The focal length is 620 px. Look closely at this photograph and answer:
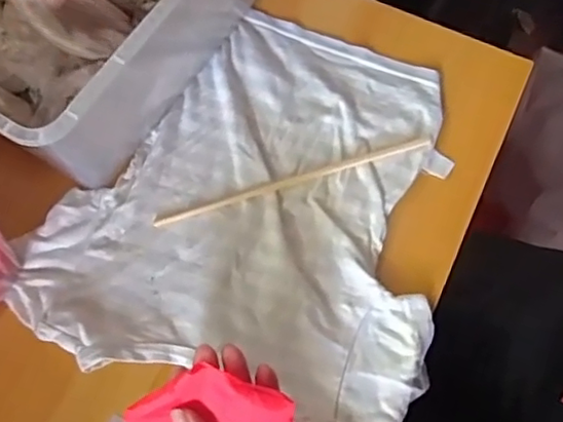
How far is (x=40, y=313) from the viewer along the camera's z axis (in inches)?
17.46

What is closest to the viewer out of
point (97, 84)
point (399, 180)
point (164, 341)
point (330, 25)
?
point (97, 84)

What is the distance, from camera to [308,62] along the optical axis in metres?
0.54

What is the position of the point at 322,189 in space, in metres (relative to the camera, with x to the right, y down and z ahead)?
(0.032, -0.017, 0.488)

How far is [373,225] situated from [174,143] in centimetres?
17.3

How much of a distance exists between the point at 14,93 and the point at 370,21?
0.31 metres

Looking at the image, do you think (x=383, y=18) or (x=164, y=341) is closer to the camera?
(x=164, y=341)

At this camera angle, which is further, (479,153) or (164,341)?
(479,153)

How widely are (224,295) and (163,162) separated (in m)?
0.12

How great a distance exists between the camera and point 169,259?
0.47 metres

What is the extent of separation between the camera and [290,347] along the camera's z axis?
44.2 cm

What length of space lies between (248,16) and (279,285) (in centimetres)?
24.9

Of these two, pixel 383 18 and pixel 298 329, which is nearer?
pixel 298 329

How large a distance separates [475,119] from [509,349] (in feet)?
0.61

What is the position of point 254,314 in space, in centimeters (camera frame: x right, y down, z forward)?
(-2.0, 7.5, 45.0)

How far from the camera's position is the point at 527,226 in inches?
32.19

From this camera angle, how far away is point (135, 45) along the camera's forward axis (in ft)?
1.22

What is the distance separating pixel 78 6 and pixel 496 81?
13.61 inches

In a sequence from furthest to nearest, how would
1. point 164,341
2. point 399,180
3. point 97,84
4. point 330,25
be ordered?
point 330,25, point 399,180, point 164,341, point 97,84

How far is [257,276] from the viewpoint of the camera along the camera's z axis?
0.46 m

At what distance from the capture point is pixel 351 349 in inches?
17.49

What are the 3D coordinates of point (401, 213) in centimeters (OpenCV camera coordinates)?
(9.4, 0.2, 48.8)

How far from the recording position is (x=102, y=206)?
0.47 meters
